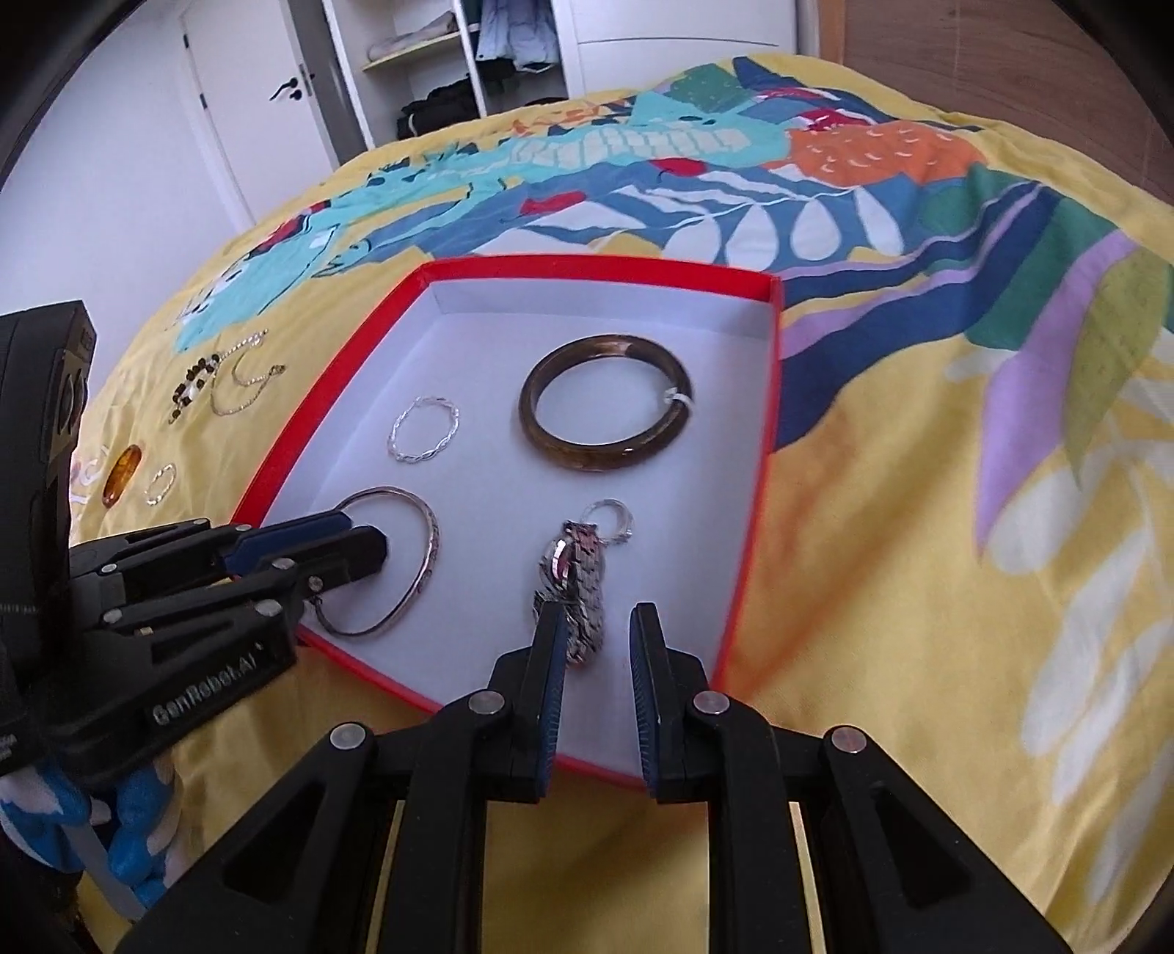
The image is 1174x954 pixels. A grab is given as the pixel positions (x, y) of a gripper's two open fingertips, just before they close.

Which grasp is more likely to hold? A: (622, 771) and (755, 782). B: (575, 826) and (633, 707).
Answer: B

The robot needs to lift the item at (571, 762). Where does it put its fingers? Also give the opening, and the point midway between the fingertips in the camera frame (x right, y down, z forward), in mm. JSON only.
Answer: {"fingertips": [[594, 809], [624, 729]], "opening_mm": 26, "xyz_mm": [3, 76, 112]}

